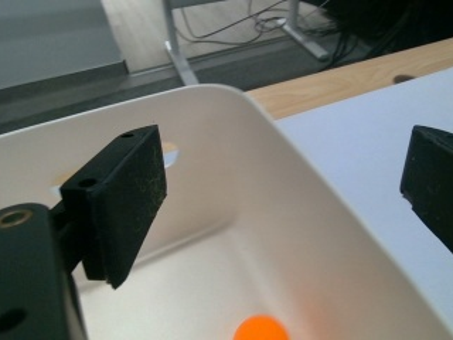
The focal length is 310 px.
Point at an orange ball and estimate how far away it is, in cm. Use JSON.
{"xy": [259, 327], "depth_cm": 22.9}
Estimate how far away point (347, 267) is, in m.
0.159
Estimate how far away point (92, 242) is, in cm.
7.1
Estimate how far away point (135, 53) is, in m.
1.839
